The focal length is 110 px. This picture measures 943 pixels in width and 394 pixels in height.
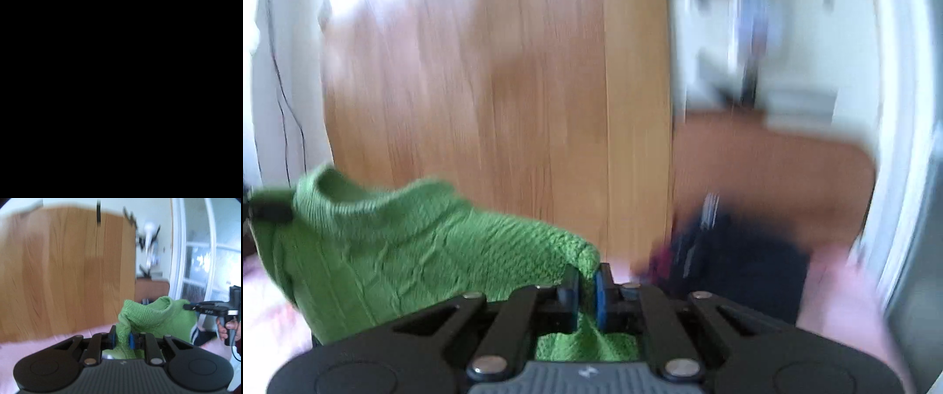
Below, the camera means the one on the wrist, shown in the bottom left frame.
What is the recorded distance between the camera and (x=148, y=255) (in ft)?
2.022

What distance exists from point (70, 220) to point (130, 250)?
35.2 centimetres

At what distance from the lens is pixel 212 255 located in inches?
24.12

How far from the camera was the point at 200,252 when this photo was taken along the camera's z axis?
672 millimetres

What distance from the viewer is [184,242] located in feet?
2.302

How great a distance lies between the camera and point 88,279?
0.490 metres

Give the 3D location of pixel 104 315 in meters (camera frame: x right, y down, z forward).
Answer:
(-0.097, 0.080, 0.592)

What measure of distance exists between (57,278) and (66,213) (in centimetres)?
29.1

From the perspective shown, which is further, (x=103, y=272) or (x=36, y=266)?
(x=103, y=272)

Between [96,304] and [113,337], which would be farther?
[96,304]

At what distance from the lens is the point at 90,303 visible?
53.0cm

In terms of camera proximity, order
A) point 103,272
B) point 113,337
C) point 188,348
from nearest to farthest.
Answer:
point 188,348
point 113,337
point 103,272

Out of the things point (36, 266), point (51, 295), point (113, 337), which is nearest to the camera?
point (113, 337)

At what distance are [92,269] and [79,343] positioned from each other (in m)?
0.453

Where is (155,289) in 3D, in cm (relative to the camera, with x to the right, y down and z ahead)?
(23.0, -7.8, 75.7)

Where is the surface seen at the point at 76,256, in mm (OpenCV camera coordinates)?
(-195, -185, 428)

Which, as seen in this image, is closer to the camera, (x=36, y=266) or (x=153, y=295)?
(x=36, y=266)

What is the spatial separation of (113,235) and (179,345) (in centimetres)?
55.1

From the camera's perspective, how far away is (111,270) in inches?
21.33

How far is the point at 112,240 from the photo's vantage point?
498 millimetres

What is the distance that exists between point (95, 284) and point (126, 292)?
0.190 metres

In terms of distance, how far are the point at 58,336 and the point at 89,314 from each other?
7.57 inches

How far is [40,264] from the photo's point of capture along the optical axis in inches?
13.63
